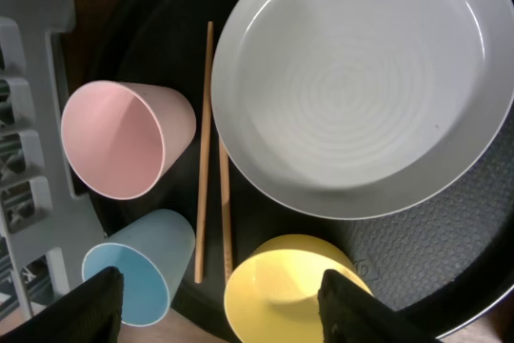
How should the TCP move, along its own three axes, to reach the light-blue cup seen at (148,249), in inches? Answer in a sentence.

Move the gripper 2.1 inches to the left, 3.0 inches down and 4.4 inches forward.

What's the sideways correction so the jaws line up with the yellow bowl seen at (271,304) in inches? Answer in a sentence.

Compared with the fingertips, the yellow bowl sits off to the side by 1.9 inches to the right.

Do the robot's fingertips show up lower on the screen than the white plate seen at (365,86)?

Yes.

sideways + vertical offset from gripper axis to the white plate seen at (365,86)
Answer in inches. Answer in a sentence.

Move the gripper 4.0 inches to the right and 1.4 inches up.

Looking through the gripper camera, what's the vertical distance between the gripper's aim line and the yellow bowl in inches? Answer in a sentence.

In the gripper's frame, the yellow bowl sits relative to its pointing line, up or down, at 6.6 inches down.

